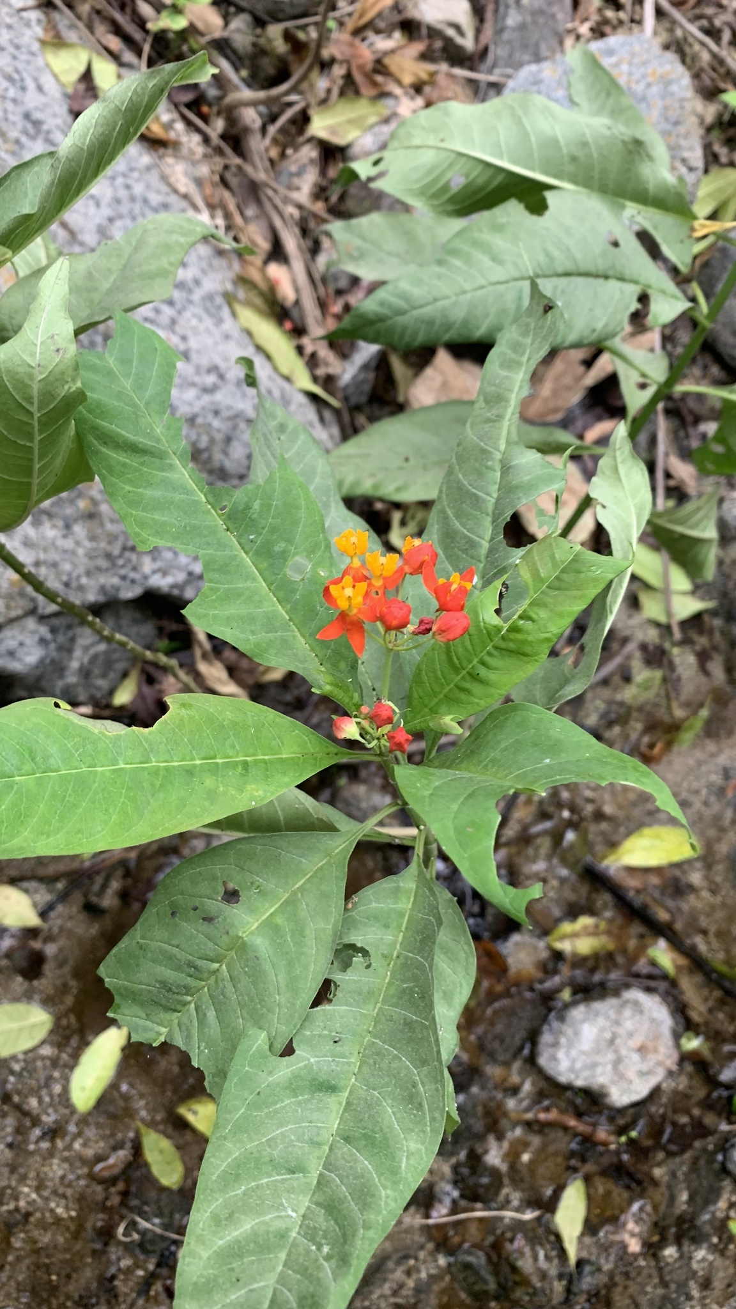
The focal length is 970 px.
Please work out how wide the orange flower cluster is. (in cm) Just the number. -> 4
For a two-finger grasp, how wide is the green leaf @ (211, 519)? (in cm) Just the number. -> 5
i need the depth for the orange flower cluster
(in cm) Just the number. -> 28
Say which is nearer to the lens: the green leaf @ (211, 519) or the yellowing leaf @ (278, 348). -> green leaf
